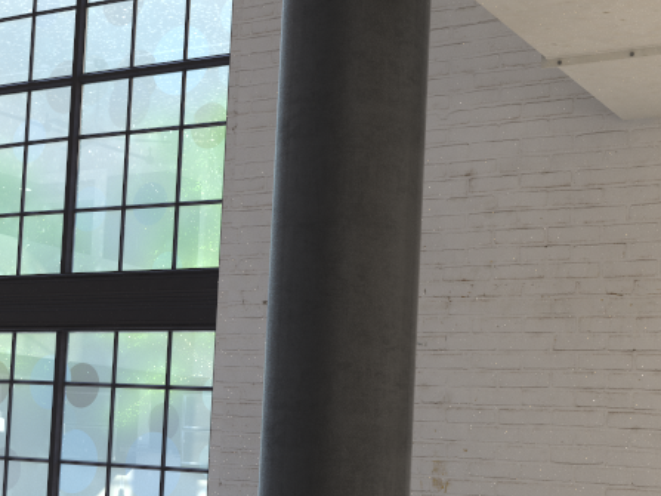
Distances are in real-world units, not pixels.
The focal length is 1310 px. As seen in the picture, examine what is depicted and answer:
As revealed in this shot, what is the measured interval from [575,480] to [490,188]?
4.25ft

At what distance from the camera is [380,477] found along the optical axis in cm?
431

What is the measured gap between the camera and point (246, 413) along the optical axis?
6.12 m

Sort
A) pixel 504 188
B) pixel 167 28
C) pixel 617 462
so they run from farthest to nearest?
pixel 167 28, pixel 504 188, pixel 617 462

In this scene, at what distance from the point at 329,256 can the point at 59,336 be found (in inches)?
124

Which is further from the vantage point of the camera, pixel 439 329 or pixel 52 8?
pixel 52 8

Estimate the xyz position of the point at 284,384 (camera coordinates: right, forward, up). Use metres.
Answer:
(-0.15, 4.39, -0.46)

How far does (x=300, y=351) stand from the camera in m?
4.37

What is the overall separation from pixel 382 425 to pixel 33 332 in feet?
11.3

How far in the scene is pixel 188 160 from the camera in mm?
6918

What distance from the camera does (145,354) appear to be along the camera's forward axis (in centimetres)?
686

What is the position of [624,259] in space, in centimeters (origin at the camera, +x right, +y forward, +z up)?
(119, 535, -5)

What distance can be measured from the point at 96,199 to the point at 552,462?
307cm

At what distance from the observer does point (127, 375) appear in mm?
6900

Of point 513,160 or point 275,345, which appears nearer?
point 275,345

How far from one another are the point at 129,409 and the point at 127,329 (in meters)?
0.42

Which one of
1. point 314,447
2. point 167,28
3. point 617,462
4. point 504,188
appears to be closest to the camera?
point 314,447

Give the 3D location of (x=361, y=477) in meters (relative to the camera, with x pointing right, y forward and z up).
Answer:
(0.10, 4.28, -0.76)

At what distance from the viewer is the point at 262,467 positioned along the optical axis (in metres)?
4.45

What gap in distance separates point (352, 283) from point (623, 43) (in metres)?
1.21

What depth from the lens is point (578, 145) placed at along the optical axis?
18.1 ft

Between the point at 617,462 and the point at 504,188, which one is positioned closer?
the point at 617,462

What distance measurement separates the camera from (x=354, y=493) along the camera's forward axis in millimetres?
4268
